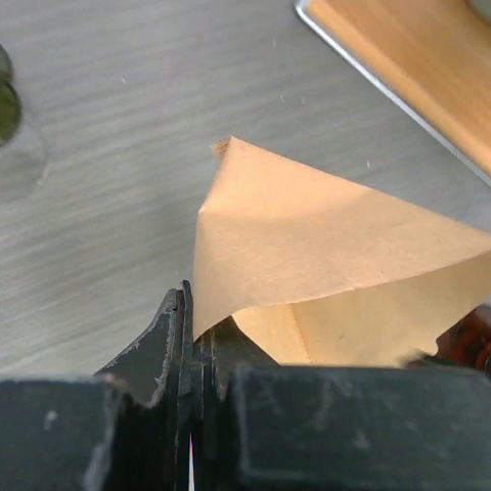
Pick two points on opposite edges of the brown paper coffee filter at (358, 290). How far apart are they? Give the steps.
Physical size ≈ 9.0 cm
Endpoints: (196, 230), (450, 325)
Size in pixels = √((450 - 196)² + (325 - 230)²) = 271 px
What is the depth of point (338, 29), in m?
0.437
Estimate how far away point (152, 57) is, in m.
0.418
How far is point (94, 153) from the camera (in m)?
0.400
